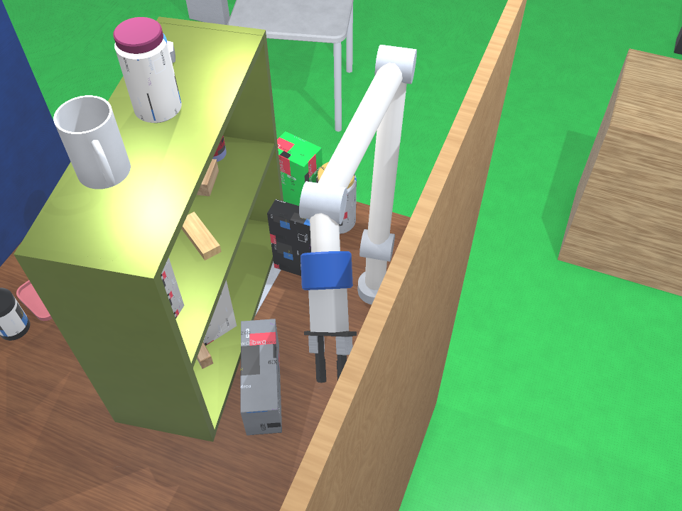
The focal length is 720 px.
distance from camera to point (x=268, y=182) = 4.8 feet
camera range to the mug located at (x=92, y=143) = 2.9 feet
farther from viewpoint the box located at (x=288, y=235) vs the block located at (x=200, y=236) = The box
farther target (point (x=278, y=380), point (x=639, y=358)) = Point (x=639, y=358)
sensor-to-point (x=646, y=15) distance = 11.2 feet
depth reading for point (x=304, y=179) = 4.8 feet
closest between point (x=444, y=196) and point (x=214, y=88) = Point (x=444, y=196)
